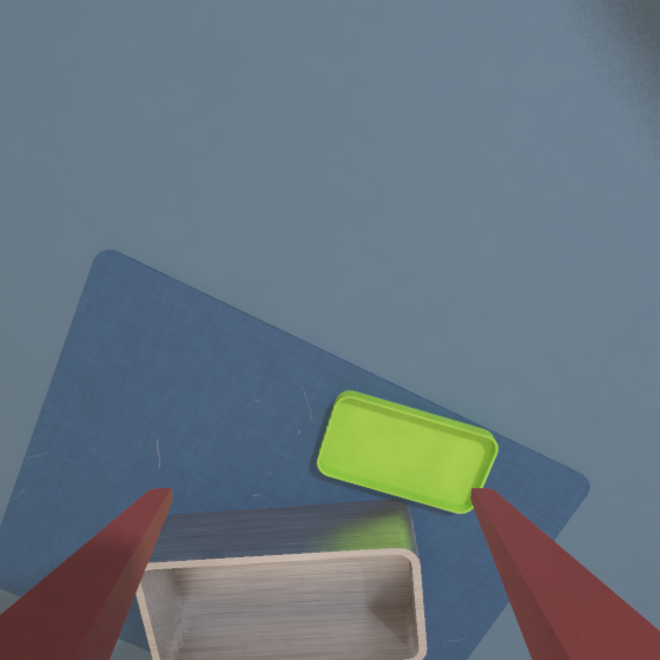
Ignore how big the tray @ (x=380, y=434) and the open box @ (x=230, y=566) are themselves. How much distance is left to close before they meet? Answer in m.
0.009
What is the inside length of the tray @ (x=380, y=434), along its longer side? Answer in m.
0.115
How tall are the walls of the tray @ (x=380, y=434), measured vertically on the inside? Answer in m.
0.009
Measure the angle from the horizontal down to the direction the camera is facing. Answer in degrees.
74
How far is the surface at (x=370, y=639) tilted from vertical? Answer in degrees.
0
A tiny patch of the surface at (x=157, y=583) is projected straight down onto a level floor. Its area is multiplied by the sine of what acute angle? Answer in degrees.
0
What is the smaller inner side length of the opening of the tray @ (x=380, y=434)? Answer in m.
0.061
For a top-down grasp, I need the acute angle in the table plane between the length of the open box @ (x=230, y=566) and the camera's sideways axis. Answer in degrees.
6
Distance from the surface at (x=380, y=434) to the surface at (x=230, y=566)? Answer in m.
0.161
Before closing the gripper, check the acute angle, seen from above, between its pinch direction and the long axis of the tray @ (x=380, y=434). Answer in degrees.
16
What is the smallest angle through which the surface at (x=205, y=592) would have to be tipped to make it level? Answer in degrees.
0
